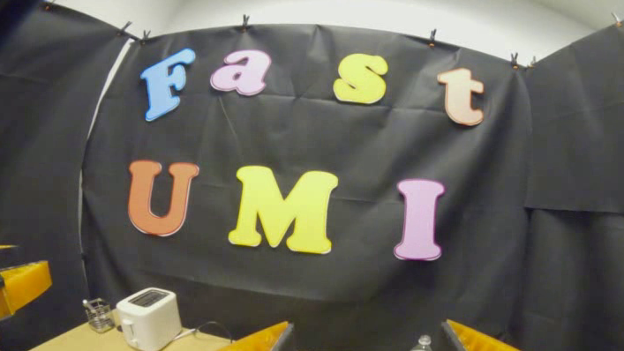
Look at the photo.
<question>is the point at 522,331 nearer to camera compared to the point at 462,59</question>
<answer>yes</answer>
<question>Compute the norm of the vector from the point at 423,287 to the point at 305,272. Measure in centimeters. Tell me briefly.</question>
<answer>Somewhere around 42.2 centimeters.</answer>
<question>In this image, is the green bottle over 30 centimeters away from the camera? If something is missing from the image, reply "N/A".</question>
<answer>N/A</answer>
